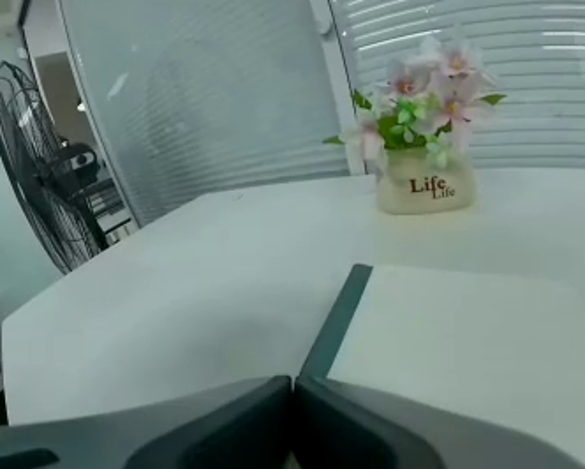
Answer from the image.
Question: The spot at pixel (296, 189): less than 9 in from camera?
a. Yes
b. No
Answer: b

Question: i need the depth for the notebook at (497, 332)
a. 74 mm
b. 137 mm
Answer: b

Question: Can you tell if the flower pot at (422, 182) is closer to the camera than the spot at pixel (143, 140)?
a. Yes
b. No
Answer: a

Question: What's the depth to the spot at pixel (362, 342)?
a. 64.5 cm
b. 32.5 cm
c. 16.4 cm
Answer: c

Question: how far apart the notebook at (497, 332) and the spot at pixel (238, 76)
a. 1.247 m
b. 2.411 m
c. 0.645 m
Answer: c

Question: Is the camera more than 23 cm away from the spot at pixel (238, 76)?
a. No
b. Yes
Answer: b

